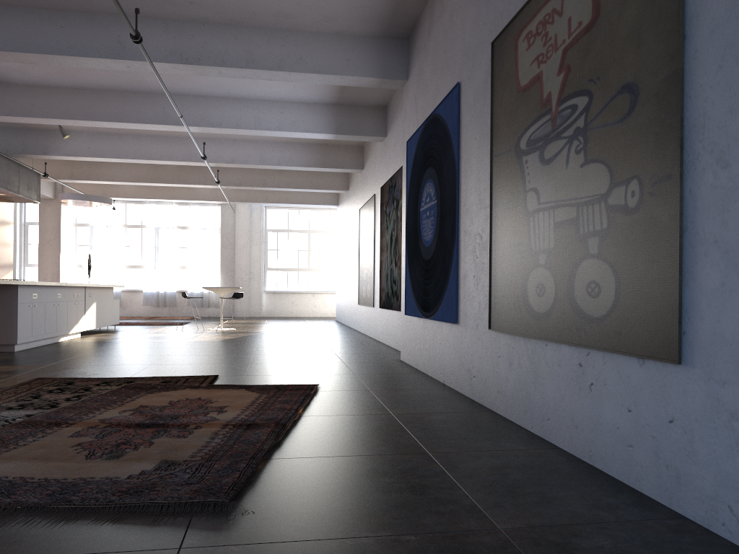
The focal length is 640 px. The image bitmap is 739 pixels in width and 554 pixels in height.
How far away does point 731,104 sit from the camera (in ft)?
7.31

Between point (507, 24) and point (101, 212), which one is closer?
point (507, 24)

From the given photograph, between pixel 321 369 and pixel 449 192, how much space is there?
97.5 inches

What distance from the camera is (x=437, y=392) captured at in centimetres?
545

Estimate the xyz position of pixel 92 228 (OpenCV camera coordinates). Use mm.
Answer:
(-9781, -2012, 20510)

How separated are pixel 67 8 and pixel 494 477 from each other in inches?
278

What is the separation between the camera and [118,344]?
1001 centimetres

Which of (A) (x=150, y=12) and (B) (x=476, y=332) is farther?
(A) (x=150, y=12)

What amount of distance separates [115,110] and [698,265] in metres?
9.75

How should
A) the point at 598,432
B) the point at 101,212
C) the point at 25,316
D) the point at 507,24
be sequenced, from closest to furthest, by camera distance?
the point at 598,432 < the point at 507,24 < the point at 25,316 < the point at 101,212

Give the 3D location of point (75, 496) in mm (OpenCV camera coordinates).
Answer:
(-1277, 818, 2541)

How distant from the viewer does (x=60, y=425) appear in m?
3.84

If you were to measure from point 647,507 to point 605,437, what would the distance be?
53cm

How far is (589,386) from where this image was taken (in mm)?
3216

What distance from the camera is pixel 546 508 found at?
2.52 metres

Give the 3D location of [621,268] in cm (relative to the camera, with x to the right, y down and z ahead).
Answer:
(102, -10, 290)

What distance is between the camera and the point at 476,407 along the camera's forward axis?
4740 mm

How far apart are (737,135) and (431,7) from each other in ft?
16.8

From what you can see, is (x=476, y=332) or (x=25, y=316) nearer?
(x=476, y=332)

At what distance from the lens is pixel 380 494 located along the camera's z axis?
2.68 metres

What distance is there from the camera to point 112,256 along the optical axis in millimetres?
20667

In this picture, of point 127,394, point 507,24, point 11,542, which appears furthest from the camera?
point 127,394

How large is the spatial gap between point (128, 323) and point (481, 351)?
1351 cm
